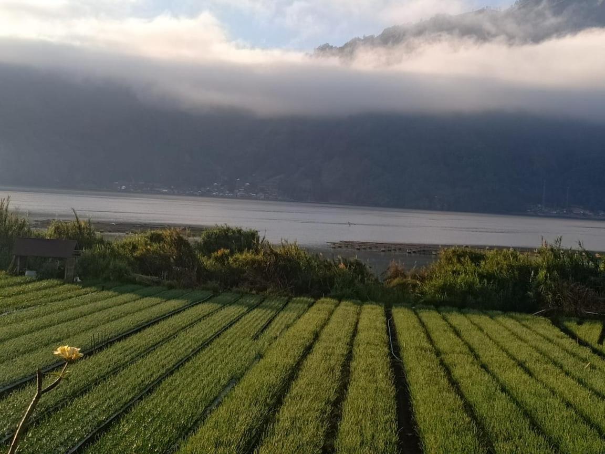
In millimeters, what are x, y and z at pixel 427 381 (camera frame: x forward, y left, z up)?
(6934, -1586, -1958)

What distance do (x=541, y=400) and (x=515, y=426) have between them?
40.6 inches

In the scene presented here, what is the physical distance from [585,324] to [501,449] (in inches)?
303

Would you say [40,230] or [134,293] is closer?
[134,293]

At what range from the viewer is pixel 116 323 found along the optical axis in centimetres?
928

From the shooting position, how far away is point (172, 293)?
518 inches

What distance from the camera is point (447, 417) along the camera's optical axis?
5.75m

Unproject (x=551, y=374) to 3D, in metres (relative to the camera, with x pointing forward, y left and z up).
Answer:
(7.61, -3.45, -2.05)

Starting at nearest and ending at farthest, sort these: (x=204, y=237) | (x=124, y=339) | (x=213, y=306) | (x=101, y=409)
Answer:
(x=101, y=409), (x=124, y=339), (x=213, y=306), (x=204, y=237)

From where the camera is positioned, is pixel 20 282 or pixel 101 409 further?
pixel 20 282

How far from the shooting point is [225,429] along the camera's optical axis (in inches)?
203

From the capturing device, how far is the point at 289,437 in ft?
16.7

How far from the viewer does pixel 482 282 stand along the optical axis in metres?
14.5

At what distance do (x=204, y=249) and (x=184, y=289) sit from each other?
5.66 meters

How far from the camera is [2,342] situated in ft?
25.3

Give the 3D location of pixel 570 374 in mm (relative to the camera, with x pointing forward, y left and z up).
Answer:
(7703, -3764, -2072)

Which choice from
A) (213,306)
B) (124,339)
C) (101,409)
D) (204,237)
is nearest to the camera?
(101,409)

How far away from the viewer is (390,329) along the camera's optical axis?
415 inches

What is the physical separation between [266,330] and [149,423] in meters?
4.37

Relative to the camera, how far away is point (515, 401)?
6430 millimetres

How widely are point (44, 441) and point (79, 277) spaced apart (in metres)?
10.1

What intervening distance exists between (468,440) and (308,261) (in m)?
11.1

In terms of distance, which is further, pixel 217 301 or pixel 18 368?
pixel 217 301
